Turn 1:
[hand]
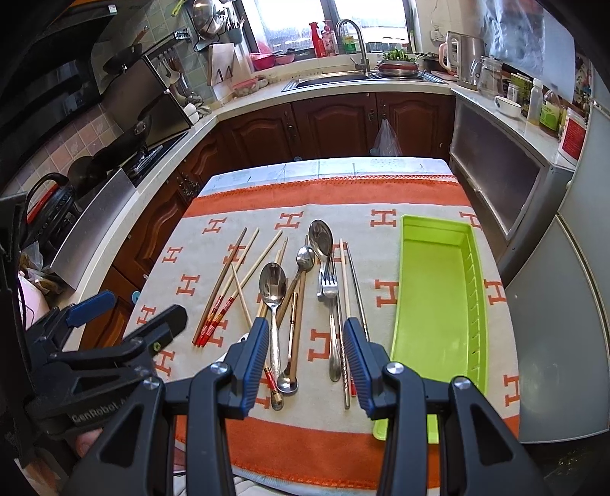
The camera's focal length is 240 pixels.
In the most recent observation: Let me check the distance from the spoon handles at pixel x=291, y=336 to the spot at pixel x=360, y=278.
Around 12.7 centimeters
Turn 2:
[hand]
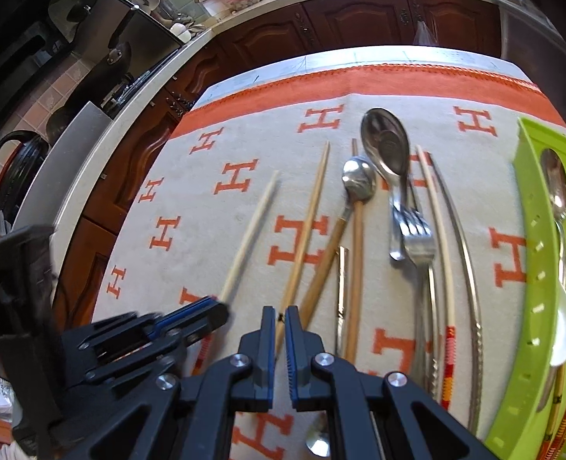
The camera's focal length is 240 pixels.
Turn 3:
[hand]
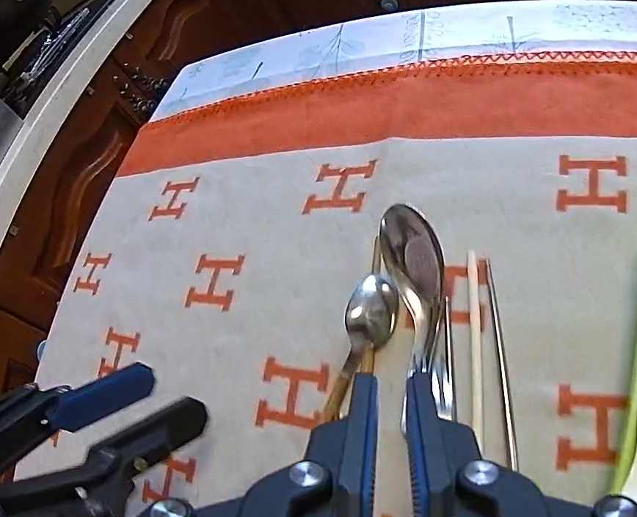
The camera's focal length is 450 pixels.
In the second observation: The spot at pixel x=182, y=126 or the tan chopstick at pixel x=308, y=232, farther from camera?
The spot at pixel x=182, y=126
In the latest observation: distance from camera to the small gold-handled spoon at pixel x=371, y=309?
Around 25.3 centimeters
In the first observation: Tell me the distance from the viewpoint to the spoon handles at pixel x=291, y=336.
Around 29.5 centimeters
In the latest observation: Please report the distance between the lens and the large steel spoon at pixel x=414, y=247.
Around 24.7 centimeters
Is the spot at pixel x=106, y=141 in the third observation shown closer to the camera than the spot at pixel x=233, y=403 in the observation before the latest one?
No
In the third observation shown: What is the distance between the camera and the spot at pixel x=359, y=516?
Around 7.0 centimeters
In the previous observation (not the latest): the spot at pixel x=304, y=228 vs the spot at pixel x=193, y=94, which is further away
The spot at pixel x=193, y=94
